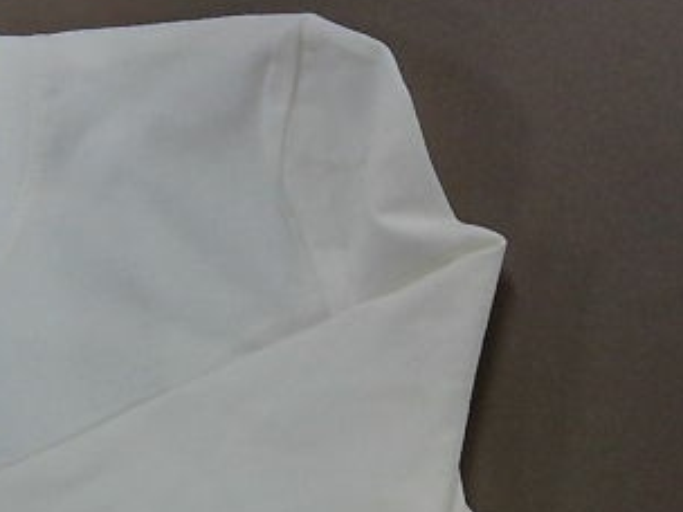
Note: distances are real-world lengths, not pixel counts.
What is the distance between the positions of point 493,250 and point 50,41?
190 mm

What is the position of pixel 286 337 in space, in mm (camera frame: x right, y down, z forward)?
(-18, 26, 330)

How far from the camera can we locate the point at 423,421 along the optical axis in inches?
11.89

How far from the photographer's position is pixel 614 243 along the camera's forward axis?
30.4 cm

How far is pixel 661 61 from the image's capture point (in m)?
0.31

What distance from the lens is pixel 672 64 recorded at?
307mm

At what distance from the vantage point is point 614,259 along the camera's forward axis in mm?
304

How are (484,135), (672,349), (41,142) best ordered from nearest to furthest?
(672,349) < (484,135) < (41,142)

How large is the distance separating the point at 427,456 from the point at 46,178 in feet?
0.58

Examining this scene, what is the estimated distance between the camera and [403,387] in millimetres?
307

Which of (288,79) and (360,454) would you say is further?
(288,79)

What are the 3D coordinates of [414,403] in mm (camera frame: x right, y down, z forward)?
(21, 43, 304)

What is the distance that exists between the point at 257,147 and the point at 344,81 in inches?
1.46

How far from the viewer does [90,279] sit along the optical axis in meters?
0.36

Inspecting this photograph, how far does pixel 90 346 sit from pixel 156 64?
4.04 inches

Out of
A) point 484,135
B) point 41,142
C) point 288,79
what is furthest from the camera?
point 41,142

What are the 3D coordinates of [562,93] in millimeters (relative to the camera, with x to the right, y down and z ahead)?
(66, -49, 317)

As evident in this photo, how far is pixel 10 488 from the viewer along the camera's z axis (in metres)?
0.36

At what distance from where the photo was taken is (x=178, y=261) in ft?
1.16

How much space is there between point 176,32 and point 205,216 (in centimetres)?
6.8

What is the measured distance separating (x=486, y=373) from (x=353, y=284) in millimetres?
49

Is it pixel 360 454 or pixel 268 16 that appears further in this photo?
pixel 268 16
